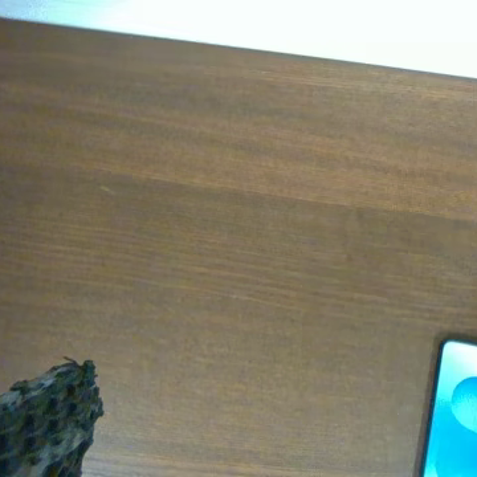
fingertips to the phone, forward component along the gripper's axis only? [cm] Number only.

18.7

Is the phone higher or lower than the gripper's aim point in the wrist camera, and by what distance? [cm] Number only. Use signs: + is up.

-26.5

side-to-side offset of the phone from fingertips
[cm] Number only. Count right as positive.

+14.2

